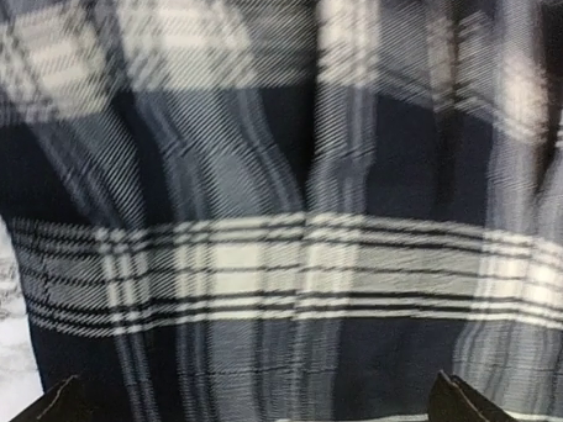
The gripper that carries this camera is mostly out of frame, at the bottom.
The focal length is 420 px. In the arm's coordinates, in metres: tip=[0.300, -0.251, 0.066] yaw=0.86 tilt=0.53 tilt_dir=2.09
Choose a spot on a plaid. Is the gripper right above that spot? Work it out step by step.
Plaid: at (303, 143)
Spot straight below the gripper: (235, 356)
Gap right in the image ≈ 0.022 m
Gap up in the image ≈ 0.071 m
Image right, in the arm's axes = (cos(yaw), sin(yaw)) = (cos(0.86), sin(0.86)) = (0.652, 0.758)
Image up, in the arm's axes = (-sin(yaw), cos(yaw)) = (-0.758, 0.652)
Move = gap right × image right + gap up × image up = 0.022 × (0.652, 0.758) + 0.071 × (-0.758, 0.652) = (-0.039, 0.063) m
Goal = tip + move = (0.300, -0.251) + (-0.039, 0.063) = (0.261, -0.188) m
Distance to move = √((-0.039)² + 0.063²) = 0.074 m
Lined up (within 0.02 m)? 0.074 ≥ 0.02, so no
